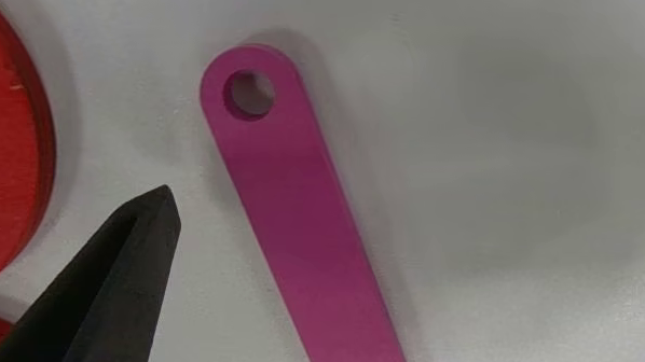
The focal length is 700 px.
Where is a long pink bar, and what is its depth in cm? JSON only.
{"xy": [274, 153], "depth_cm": 12.8}
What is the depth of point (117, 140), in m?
0.130
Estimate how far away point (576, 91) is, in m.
0.134
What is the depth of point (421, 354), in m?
0.151
